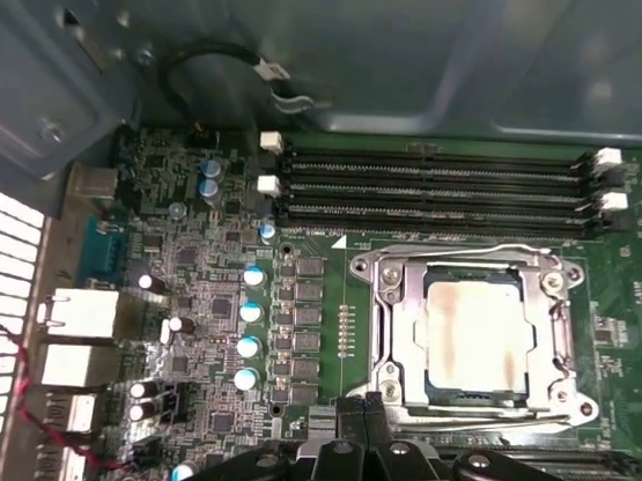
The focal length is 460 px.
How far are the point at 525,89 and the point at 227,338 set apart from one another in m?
0.16

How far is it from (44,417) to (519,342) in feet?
0.60

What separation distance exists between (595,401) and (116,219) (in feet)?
0.71

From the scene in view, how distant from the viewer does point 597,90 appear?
0.575 ft

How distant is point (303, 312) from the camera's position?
0.19 meters

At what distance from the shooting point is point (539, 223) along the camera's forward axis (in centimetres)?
20.1

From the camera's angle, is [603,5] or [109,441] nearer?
[603,5]

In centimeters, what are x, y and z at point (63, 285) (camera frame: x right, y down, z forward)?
(-9.7, 1.7, 17.5)

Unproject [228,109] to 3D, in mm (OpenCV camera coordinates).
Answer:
(-39, -55, 194)

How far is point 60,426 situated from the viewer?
0.17 meters

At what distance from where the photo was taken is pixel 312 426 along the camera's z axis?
182 millimetres

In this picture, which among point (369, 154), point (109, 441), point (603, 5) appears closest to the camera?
point (603, 5)

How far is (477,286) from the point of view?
0.619ft

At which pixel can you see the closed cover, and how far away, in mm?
(562, 325), 187 mm

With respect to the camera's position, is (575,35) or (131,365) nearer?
(575,35)

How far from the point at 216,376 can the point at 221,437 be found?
0.077ft

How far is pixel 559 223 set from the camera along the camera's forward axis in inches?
7.91

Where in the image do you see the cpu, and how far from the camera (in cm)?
(476, 330), 18.4 cm

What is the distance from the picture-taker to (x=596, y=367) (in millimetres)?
188
